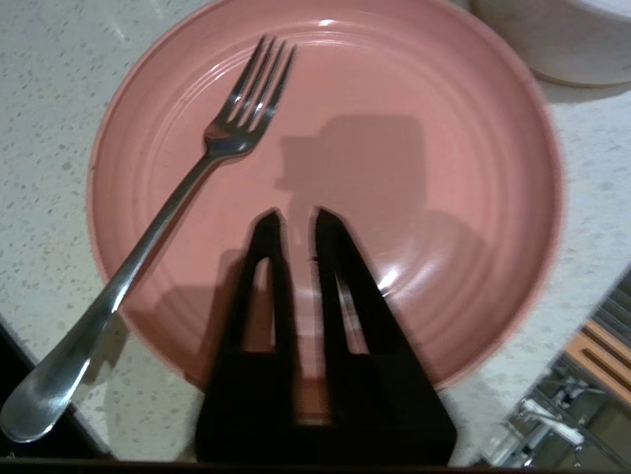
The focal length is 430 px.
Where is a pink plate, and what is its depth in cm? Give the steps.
Position in the image: (394, 132)
Edges: (87, 207), (562, 207)
Size in pixels = 562 - 87 = 475 px
True size: about 19.2 cm
Distance = focal length * true size / size in pixels = 430 * 19.2 / 475 = 17.4 cm
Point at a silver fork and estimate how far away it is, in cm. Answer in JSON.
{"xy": [172, 209], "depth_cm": 19.6}
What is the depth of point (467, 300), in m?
0.172
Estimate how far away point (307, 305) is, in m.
0.181
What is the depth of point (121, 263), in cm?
19.1
